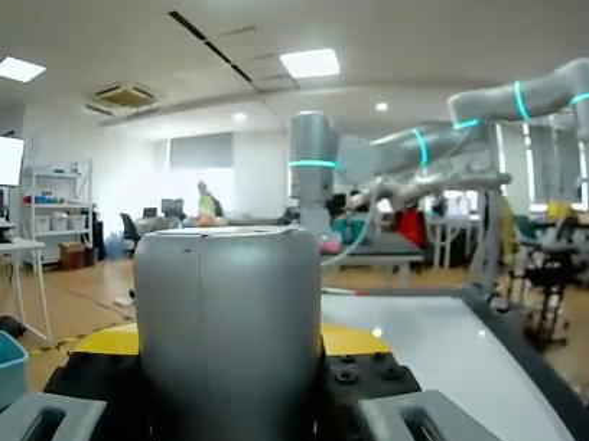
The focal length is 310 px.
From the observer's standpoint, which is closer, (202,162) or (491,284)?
(491,284)

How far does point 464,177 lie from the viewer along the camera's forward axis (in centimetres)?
178.8

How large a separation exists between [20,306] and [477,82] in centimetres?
557.0

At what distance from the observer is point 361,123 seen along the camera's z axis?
16.131 ft

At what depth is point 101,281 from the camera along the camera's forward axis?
318.5 cm

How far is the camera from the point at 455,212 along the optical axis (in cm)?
427.4

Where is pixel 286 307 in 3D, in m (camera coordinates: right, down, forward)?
(-0.001, 0.021, 0.072)

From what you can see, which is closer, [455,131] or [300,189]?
[300,189]

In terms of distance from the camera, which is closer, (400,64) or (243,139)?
(400,64)

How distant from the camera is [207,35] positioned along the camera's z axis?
244.6 cm

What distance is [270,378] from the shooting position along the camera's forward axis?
6.9cm

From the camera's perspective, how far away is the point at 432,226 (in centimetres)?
437.2

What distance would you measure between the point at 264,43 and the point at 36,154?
3763 mm

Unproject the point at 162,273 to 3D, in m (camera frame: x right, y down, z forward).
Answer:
(-0.031, 0.013, 0.068)

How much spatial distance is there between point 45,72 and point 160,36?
5.483ft

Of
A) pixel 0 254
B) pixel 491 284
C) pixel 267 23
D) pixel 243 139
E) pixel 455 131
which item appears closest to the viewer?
pixel 455 131

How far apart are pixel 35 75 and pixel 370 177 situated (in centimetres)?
394.1

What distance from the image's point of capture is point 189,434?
0.212 ft

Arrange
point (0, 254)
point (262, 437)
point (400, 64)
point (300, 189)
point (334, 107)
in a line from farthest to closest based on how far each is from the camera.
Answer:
point (334, 107), point (400, 64), point (0, 254), point (300, 189), point (262, 437)

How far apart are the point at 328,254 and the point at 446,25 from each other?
2.458 metres

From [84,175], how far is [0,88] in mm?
2087

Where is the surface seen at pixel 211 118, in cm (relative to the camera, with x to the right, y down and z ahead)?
(-133.6, -167.6, 470.1)

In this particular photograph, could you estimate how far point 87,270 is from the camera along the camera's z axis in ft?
11.721
